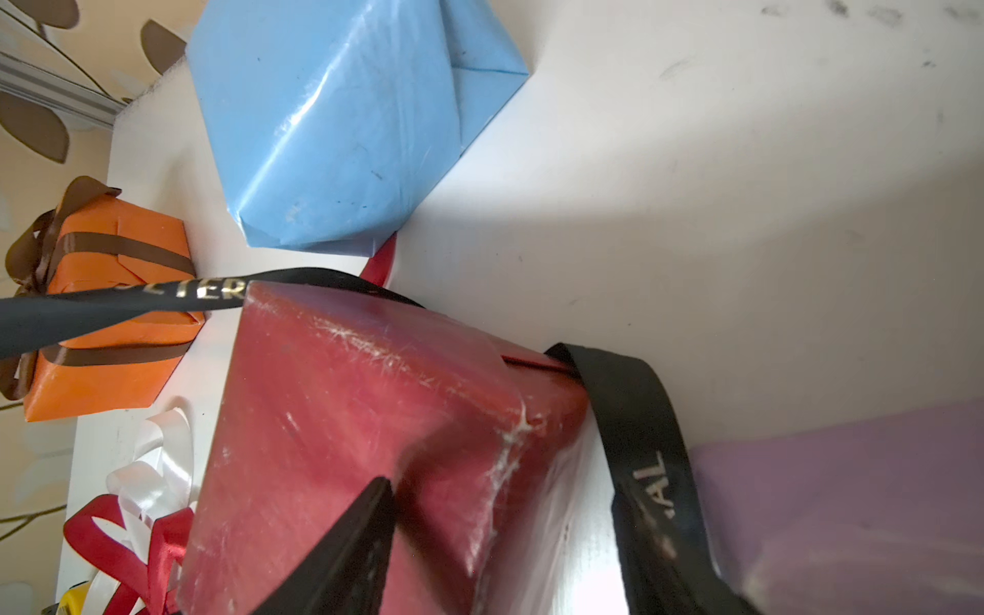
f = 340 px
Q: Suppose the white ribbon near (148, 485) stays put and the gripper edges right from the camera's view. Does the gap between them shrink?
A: no
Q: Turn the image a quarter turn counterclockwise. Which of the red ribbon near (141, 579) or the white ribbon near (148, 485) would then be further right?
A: the red ribbon
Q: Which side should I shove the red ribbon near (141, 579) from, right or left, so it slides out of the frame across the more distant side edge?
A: left
